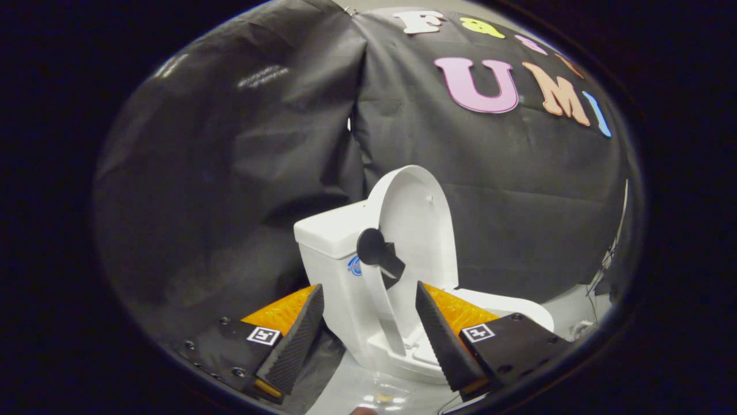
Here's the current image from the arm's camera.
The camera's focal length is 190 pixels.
Would you say pixel column 483, row 243 is behind pixel column 308, row 204, depth-wise, from the camera's view? (yes/no)
Yes
Check whether the camera can see a dark knob-like handle. (yes/no)
Yes
Where in the image do you see the tank, and how far from the camera (in centimetres)? Not visible? Then just say "n/a".
column 331, row 230, 25.8 centimeters
What's the distance from my viewpoint to pixel column 516, row 278, in centimetres?
61.1 centimeters
Point to the toilet lid. Not visible? Then just say "n/a".
column 417, row 225
Can you see the wrinkled black cloth wall? (yes/no)
Yes
